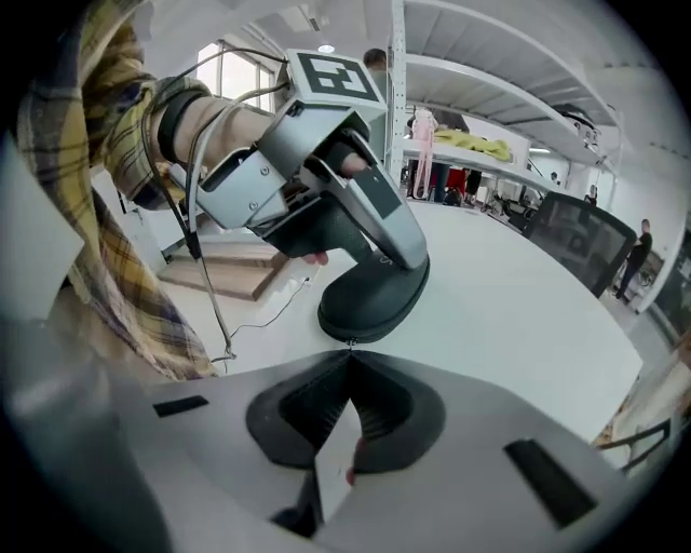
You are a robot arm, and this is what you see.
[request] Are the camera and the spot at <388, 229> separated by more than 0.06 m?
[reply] yes
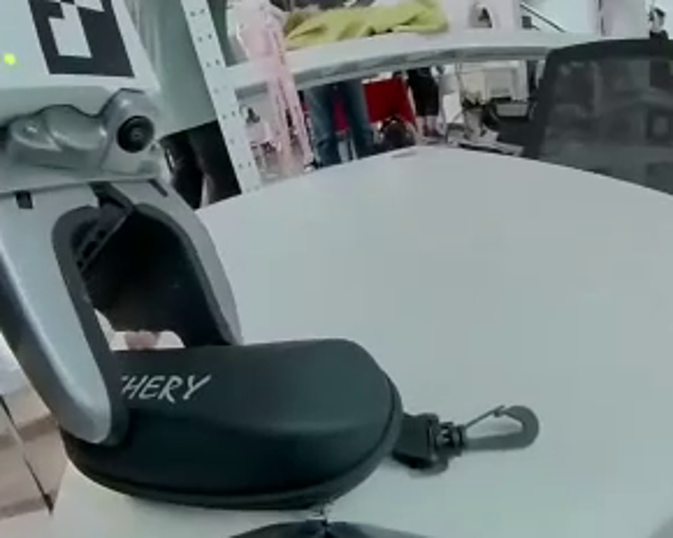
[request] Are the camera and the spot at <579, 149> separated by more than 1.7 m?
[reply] no
